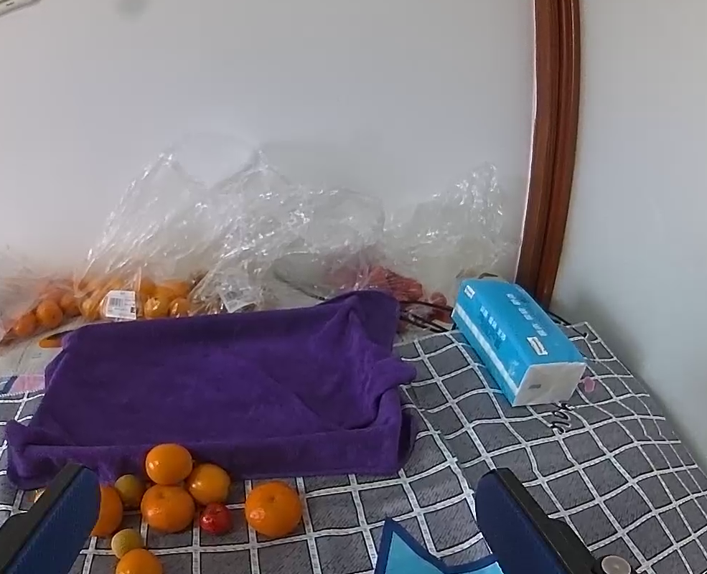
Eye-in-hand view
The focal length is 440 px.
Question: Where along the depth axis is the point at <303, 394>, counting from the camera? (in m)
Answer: 0.420 m

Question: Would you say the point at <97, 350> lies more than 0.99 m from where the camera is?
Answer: no

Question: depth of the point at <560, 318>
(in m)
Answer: 0.692 m

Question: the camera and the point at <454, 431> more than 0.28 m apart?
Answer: yes

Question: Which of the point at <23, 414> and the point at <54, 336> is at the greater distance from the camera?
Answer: the point at <54, 336>

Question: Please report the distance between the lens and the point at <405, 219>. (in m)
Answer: 0.650 m

